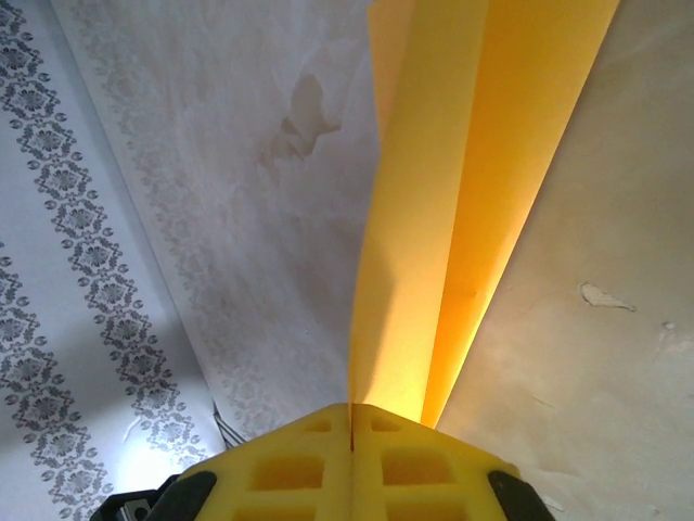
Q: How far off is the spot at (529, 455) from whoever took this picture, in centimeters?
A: Somewhere near 14.1 cm.
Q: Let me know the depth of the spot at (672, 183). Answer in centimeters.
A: Somewhere near 8.3 cm.
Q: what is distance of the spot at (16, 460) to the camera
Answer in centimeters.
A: Approximately 56.3 cm.
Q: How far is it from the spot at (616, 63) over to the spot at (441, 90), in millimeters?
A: Estimated: 35 mm.
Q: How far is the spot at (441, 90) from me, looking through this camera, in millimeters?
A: It's about 101 mm away.
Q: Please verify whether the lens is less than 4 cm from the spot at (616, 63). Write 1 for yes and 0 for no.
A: 0
